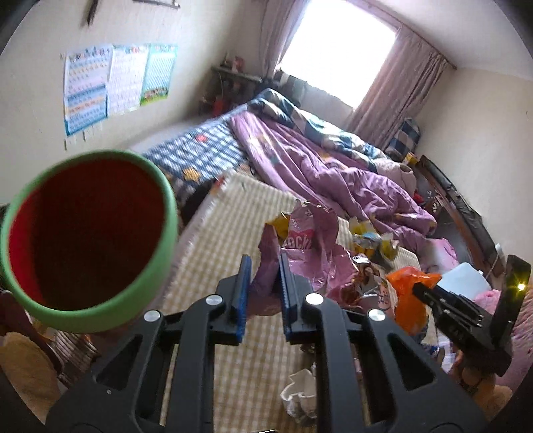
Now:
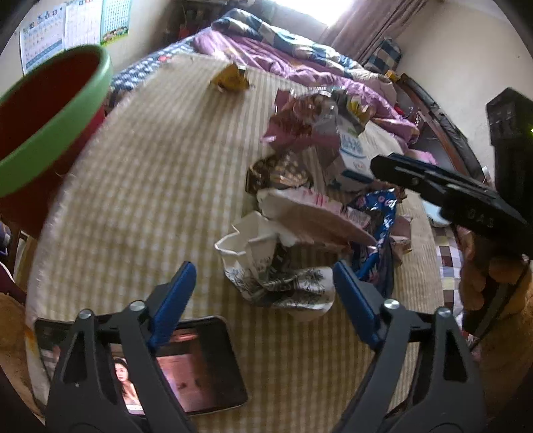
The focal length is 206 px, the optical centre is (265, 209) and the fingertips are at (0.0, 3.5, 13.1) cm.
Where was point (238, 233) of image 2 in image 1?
[293, 383]
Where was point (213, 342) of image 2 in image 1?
out of view
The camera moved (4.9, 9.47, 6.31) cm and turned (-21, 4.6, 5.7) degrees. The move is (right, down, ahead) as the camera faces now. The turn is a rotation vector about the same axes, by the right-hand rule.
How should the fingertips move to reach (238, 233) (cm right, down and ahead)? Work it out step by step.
Match in image 1: (293, 383)
Lens distortion: too large to triangulate
Depth by eye ~ 14.3 cm
Right of the camera = (x - centre x) * depth / focal length = (238 - 265) * 14.3 / 206 = -1.9 cm
Down from the camera = (y - centre y) * depth / focal length = (233 - 209) * 14.3 / 206 = 1.7 cm
From the fingertips = (right, down, depth) - fingertips = (-1.9, 1.7, 14.3) - (0.0, 3.5, 13.1) = (-1.9, -1.8, 1.2) cm
Between the fingers? no
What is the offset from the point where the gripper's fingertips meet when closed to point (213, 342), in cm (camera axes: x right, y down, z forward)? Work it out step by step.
Match in image 1: out of view, so can't triangulate
Depth by eye ~ 11.1 cm
Right of the camera ~ -3.4 cm
Down from the camera ~ 8.7 cm
From the fingertips = (right, down, depth) - fingertips = (-3.4, 8.7, 11.1) - (0.0, 3.5, 13.1) = (-3.4, 5.2, -2.0) cm
Between the fingers? no
